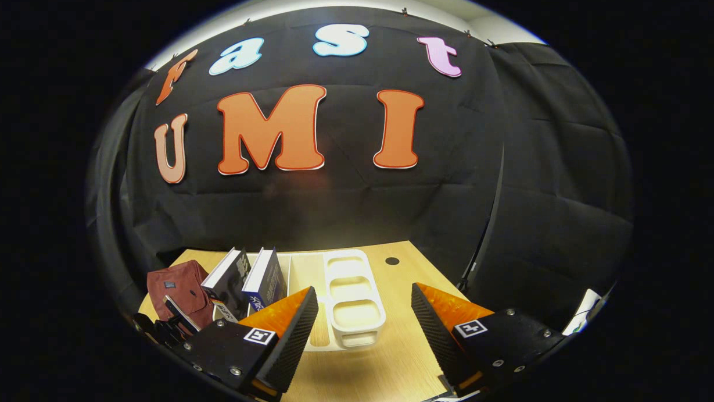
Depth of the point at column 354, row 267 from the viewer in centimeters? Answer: 39.0
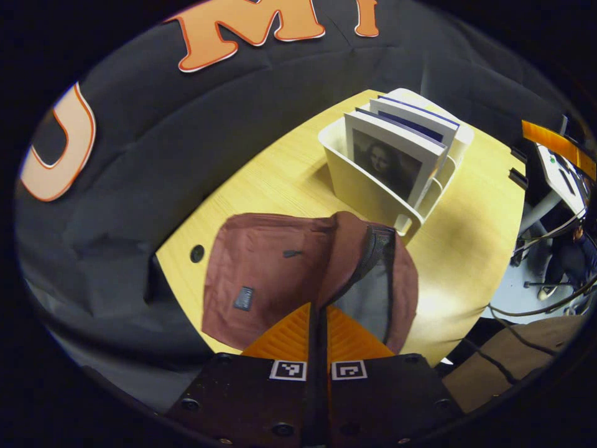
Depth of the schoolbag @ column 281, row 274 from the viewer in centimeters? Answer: 35.3
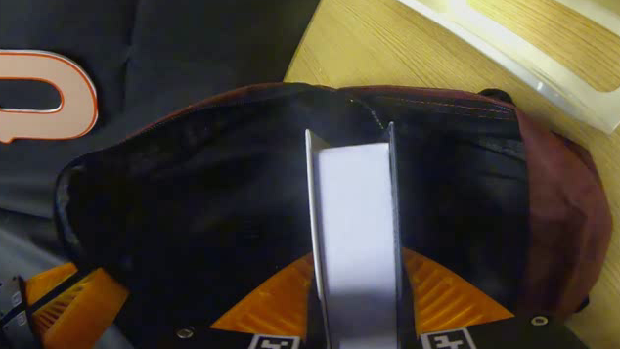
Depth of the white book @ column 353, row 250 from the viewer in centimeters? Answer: 10.9
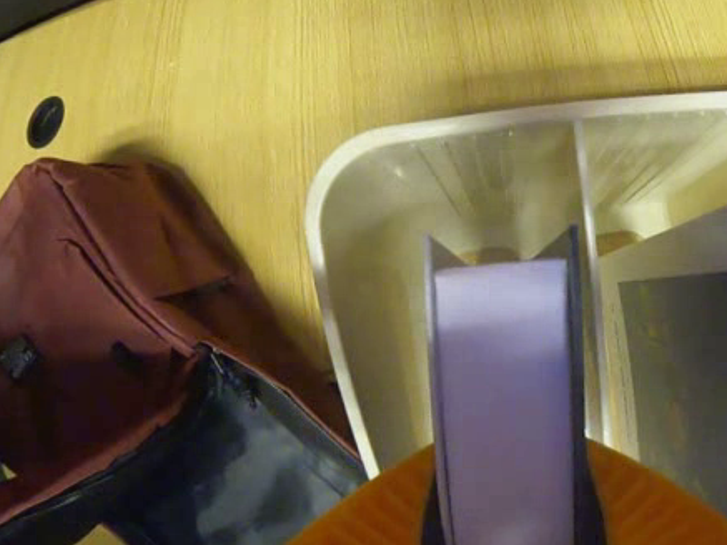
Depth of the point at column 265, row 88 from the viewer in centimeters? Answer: 36.6
